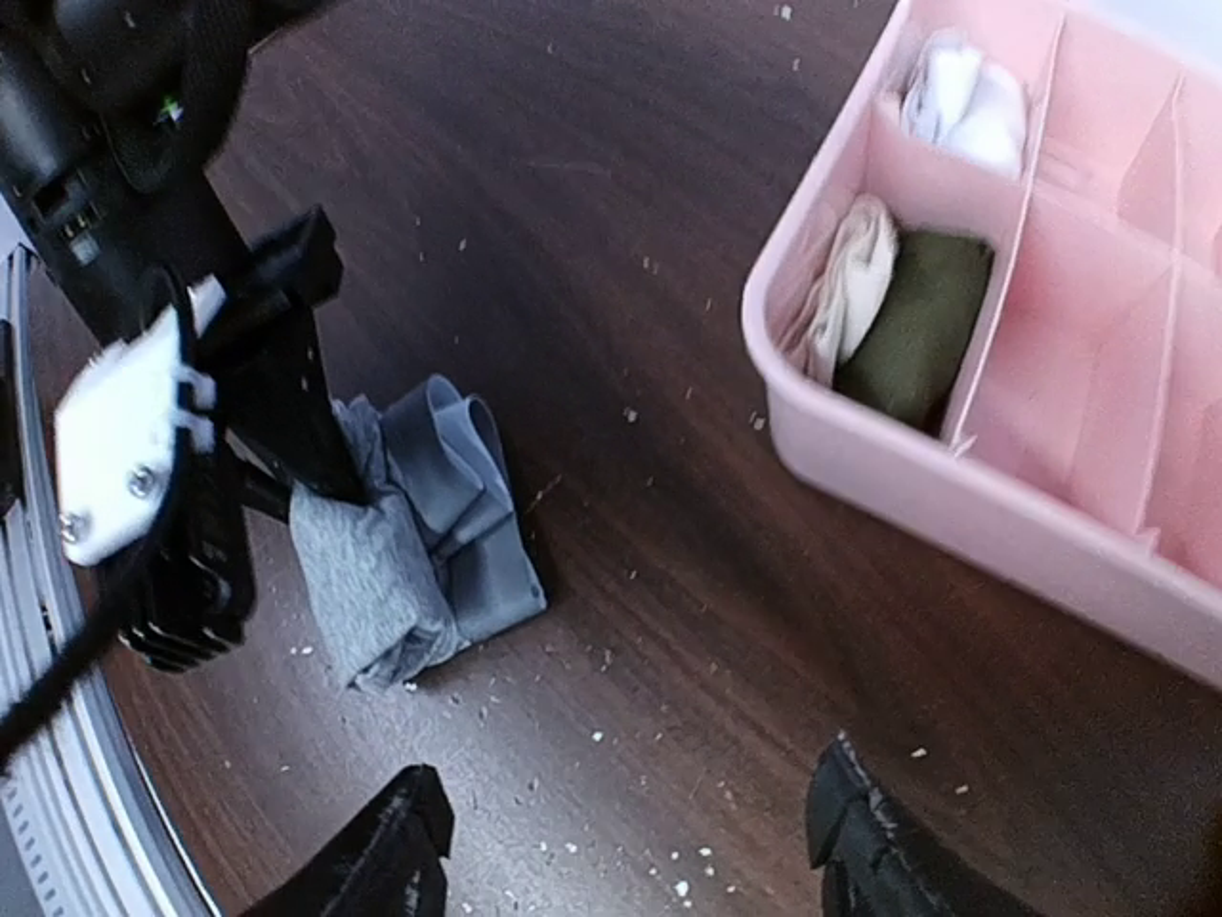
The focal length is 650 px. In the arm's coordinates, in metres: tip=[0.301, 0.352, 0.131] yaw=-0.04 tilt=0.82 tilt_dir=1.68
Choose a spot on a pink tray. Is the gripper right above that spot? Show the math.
Pink tray: pixel (957, 488)
Going straight down, the gripper lands at: (689, 751)
Error right in the picture ≈ 0.076 m
Error up in the picture ≈ 0.062 m
Picture right, in the arm's axes = (cos(yaw), sin(yaw)) = (cos(-0.04), sin(-0.04)) = (0.999, -0.040)
Picture up, in the arm's axes = (-sin(yaw), cos(yaw)) = (0.040, 0.999)
Move = error right × picture right + error up × picture up = 0.076 × (0.999, -0.040) + 0.062 × (0.040, 0.999) = (0.078, 0.059) m
Target = tip + move = (0.301, 0.352) + (0.078, 0.059) = (0.379, 0.411) m
Distance to move = √(0.078² + 0.059²) = 0.098 m
Lined up (within 0.02 m)? 0.098 ≥ 0.02, so no
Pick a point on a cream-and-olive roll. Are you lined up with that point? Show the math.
Cream-and-olive roll: pixel (896, 304)
Going straight down, the gripper lands at: (689, 751)
Error right in the picture ≈ 0.077 m
Error up in the picture ≈ 0.130 m
Picture right, in the arm's axes = (cos(yaw), sin(yaw)) = (cos(-0.04), sin(-0.04)) = (0.999, -0.040)
Picture up, in the arm's axes = (-sin(yaw), cos(yaw)) = (0.040, 0.999)
Move = error right × picture right + error up × picture up = 0.077 × (0.999, -0.040) + 0.130 × (0.040, 0.999) = (0.082, 0.127) m
Target = tip + move = (0.301, 0.352) + (0.082, 0.127) = (0.383, 0.479) m
Distance to move = √(0.082² + 0.127²) = 0.151 m
Lined up (within 0.02 m)? 0.151 ≥ 0.02, so no
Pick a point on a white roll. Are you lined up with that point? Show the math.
White roll: pixel (965, 96)
Going straight down, the gripper lands at: (689, 751)
Error right in the picture ≈ 0.130 m
Error up in the picture ≈ 0.222 m
Picture right, in the arm's axes = (cos(yaw), sin(yaw)) = (cos(-0.04), sin(-0.04)) = (0.999, -0.040)
Picture up, in the arm's axes = (-sin(yaw), cos(yaw)) = (0.040, 0.999)
Move = error right × picture right + error up × picture up = 0.130 × (0.999, -0.040) + 0.222 × (0.040, 0.999) = (0.139, 0.217) m
Target = tip + move = (0.301, 0.352) + (0.139, 0.217) = (0.440, 0.569) m
Distance to move = √(0.139² + 0.217²) = 0.258 m
Lined up (within 0.02 m)? 0.258 ≥ 0.02, so no
